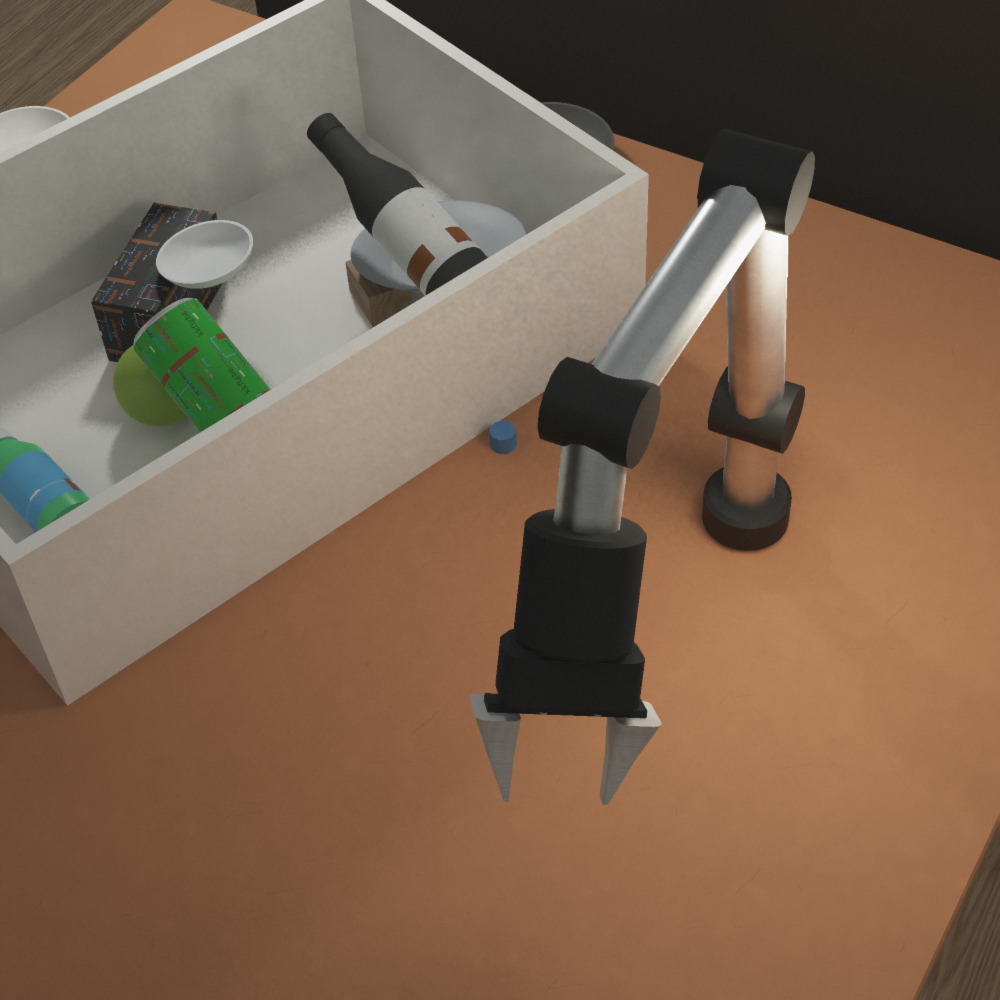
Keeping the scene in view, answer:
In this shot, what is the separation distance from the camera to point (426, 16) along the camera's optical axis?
193.0cm

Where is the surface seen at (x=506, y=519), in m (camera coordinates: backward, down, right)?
(-1.400, 0.016, 0.005)

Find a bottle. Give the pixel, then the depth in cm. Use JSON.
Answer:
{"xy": [35, 483], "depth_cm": 137.6}

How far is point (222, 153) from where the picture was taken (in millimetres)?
1616

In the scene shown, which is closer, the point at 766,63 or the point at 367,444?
the point at 367,444

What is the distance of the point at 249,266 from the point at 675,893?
739 millimetres

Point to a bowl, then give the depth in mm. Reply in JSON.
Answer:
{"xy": [205, 254], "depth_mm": 1509}

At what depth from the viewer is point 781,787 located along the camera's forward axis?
122.8 cm

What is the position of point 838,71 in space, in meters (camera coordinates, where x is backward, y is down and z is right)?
(-1.688, -0.419, 0.331)

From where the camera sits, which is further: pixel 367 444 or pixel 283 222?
pixel 283 222

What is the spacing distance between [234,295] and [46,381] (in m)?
0.19

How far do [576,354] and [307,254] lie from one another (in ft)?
0.97

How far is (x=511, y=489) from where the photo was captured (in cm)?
142.1

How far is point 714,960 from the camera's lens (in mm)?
1145

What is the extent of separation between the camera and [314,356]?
5.008 ft

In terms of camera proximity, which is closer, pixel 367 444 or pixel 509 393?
pixel 367 444

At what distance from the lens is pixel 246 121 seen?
5.293 feet

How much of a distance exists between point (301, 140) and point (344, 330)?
0.791ft

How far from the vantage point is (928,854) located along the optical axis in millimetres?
1189
